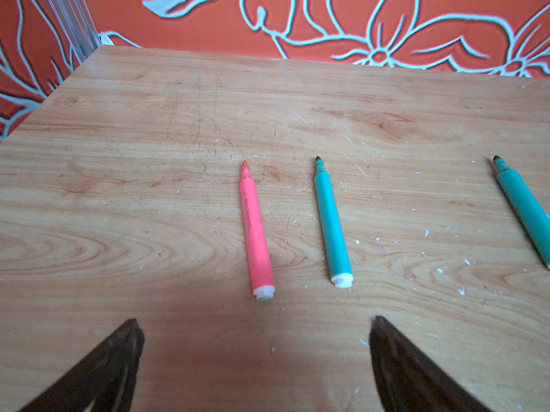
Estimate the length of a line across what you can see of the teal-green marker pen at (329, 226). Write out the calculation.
Real size ≈ 10.6 cm
Endpoints: (316, 169), (344, 288)
Apparent size = √((344 − 316)² + (288 − 169)²) = 122 px
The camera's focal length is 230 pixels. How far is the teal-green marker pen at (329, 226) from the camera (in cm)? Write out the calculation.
Distance = focal length × real size / apparent size = 230 × 10.6 / 122 = 20.0 cm
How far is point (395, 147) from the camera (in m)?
0.266
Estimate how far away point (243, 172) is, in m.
0.222
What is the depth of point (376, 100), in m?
0.322
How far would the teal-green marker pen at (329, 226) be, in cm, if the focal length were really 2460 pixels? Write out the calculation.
Distance = focal length × real size / apparent size = 2460 × 10.6 / 122 = 213.7 cm
